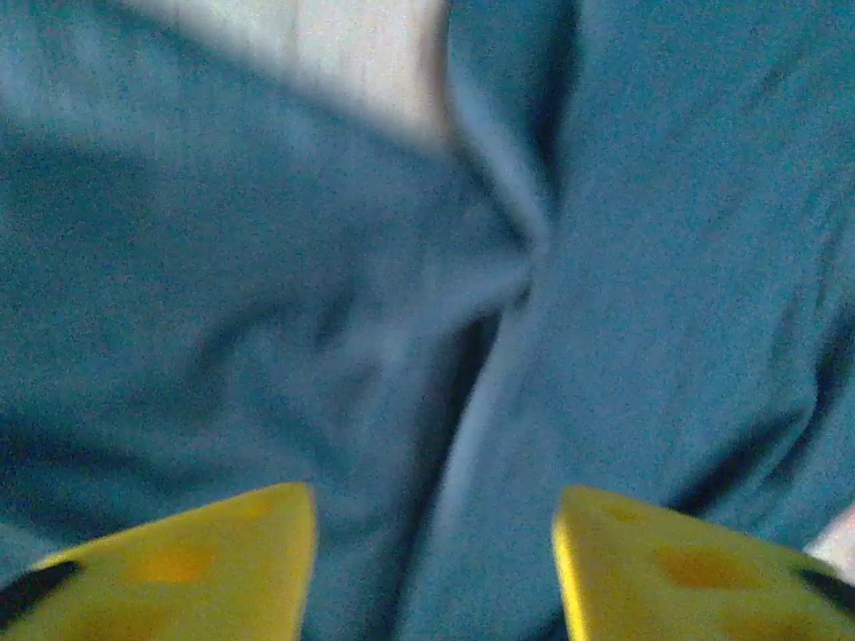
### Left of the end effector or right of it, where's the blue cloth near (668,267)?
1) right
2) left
1

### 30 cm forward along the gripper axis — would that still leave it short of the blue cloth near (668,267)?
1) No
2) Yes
1

